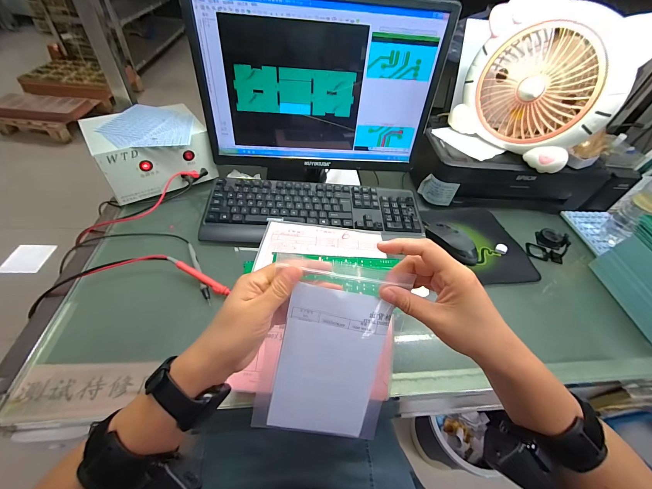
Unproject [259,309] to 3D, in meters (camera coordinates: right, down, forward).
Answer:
(-0.059, 0.059, 0.250)

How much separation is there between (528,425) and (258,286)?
280mm

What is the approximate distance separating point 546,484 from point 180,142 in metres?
0.680

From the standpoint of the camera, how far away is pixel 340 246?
488mm

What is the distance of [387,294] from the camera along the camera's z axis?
270 mm

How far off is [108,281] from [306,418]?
36.4cm

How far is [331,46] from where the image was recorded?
1.015 meters

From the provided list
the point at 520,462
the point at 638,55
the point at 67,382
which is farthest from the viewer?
the point at 638,55

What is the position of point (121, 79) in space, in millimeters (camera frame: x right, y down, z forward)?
(-416, -336, 571)

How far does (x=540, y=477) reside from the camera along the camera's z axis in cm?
24.7

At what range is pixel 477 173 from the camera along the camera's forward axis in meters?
0.590

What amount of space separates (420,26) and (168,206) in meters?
0.598

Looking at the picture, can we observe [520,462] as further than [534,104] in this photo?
No

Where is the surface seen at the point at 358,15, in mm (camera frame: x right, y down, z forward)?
(52, -372, 454)

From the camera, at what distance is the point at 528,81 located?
51.1 cm

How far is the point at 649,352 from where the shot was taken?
0.455 m

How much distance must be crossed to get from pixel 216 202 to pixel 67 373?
334 millimetres

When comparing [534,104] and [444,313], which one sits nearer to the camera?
[444,313]

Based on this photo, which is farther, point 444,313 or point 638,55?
point 638,55

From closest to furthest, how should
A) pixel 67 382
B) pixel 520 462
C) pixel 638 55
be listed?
pixel 520 462 → pixel 67 382 → pixel 638 55

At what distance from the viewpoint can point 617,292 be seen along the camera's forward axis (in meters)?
0.525

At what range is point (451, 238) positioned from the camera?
1.812 ft

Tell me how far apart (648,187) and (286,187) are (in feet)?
2.368
